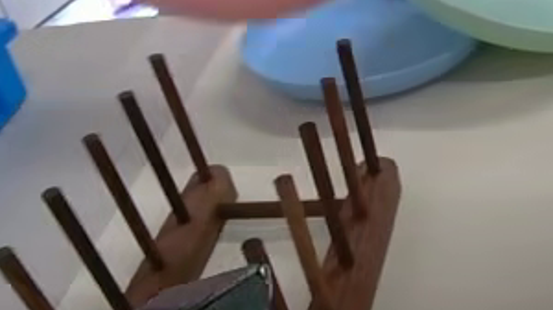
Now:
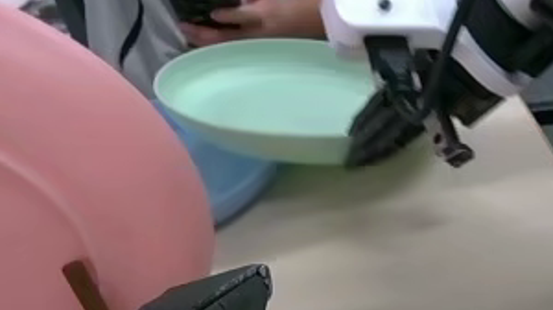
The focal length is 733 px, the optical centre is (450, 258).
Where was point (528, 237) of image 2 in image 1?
out of view
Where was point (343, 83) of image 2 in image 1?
out of view
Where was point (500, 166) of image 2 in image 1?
out of view
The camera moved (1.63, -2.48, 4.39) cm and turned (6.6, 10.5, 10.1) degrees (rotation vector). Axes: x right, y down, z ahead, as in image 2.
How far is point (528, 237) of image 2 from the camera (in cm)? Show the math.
Same point in image 1: out of view, so can't triangulate
Depth by eye ~ 40.6 cm
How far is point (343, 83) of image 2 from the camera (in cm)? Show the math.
Same point in image 1: out of view, so can't triangulate
Depth by eye ~ 57.5 cm
